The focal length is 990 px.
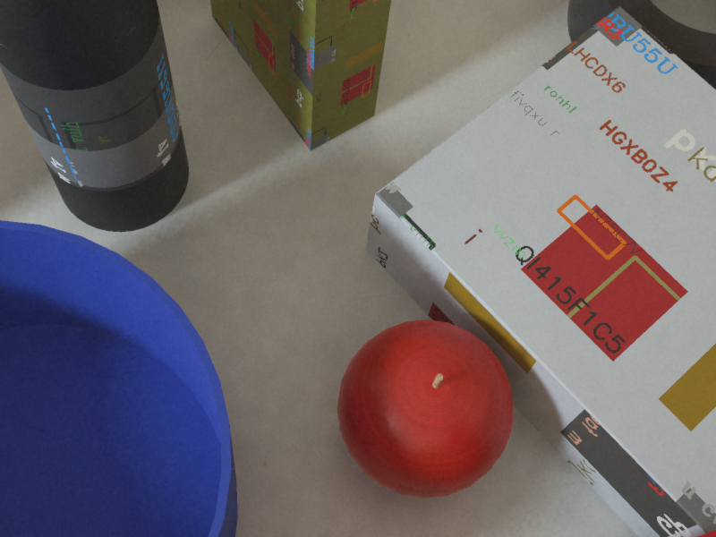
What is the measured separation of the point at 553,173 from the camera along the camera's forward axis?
40.6 cm

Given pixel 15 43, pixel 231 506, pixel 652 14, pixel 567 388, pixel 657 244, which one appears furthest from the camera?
pixel 652 14

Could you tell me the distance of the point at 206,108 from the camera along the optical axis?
0.47 m

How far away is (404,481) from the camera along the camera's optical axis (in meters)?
0.37

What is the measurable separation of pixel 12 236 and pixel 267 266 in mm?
127

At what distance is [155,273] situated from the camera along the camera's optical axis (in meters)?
0.44

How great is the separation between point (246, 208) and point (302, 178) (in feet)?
0.10

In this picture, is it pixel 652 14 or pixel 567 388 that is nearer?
pixel 567 388

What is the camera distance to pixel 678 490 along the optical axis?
0.36 m

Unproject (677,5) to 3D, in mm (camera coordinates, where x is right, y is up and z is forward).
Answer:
(167, 137, 515)

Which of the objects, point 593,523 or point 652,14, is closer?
point 593,523

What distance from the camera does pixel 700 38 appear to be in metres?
0.45

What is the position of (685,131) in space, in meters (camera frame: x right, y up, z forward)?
(0.139, 0.058, 0.418)

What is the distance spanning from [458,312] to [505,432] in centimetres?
5.7

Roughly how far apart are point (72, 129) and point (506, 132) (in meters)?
0.17

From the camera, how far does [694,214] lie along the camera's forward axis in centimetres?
40.2

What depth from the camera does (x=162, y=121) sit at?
0.39 meters

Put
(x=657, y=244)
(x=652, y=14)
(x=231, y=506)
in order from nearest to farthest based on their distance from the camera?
1. (x=231, y=506)
2. (x=657, y=244)
3. (x=652, y=14)

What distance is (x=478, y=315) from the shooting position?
0.39m

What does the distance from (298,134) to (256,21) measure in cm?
5.9

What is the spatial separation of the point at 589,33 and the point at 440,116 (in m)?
0.08

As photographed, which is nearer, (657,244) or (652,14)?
(657,244)

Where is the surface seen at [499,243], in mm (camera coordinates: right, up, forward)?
(56, 10, 392)
